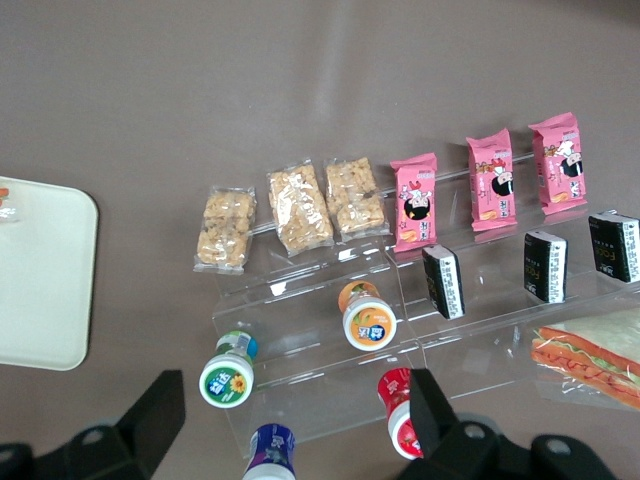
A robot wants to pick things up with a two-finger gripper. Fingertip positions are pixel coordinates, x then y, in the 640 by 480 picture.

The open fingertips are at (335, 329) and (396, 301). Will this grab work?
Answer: Yes

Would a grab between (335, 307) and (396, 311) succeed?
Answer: Yes

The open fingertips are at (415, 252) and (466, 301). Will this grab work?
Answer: Yes

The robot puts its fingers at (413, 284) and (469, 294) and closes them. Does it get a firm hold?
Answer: Yes

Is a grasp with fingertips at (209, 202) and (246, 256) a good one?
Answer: No

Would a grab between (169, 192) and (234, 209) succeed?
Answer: No

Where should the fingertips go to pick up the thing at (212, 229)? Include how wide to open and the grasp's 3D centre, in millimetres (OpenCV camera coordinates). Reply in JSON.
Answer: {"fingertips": [[196, 224], [260, 235]], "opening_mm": 86, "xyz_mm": [-129, -14, 518]}

